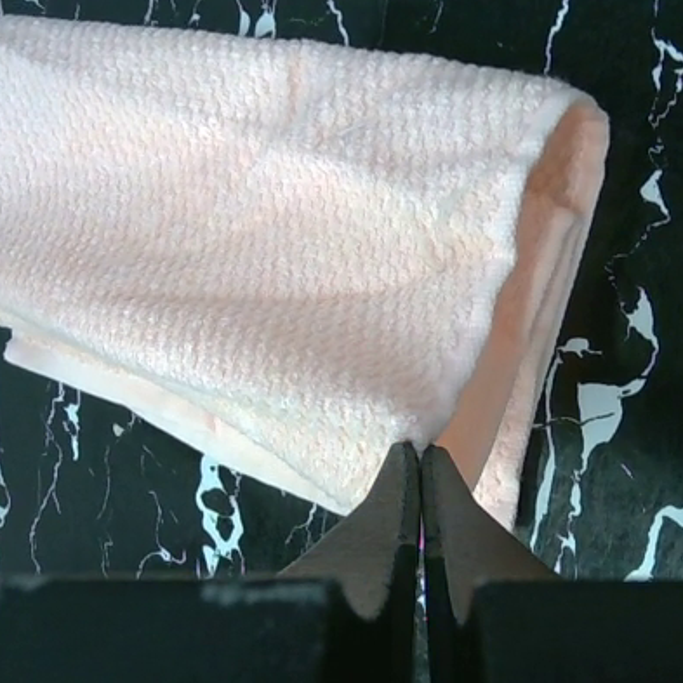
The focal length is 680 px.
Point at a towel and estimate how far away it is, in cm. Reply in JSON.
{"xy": [296, 249], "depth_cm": 19.5}
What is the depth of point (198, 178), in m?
0.215
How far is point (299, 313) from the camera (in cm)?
18.8
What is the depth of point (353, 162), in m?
0.184
